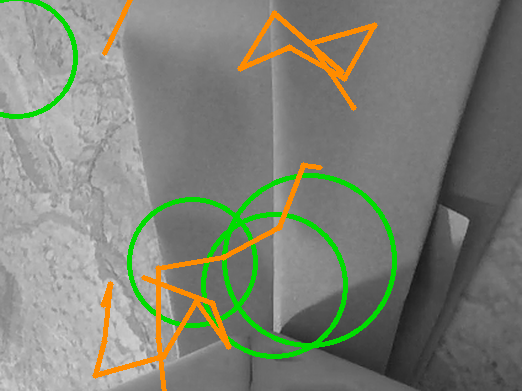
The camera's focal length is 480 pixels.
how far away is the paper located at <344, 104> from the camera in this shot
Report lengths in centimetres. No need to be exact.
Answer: 9 centimetres.
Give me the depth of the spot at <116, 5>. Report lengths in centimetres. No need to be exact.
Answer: 13 centimetres.
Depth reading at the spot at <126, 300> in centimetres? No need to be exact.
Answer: 12 centimetres.
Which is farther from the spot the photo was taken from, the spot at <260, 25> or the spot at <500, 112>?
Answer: The spot at <260, 25>.
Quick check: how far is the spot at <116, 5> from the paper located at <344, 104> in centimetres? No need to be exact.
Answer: 8 centimetres.
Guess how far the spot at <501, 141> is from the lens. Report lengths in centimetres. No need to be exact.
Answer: 8 centimetres.
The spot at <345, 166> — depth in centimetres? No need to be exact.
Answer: 9 centimetres.
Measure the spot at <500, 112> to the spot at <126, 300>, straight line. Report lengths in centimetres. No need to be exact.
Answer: 9 centimetres.
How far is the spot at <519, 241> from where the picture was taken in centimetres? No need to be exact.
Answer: 8 centimetres.
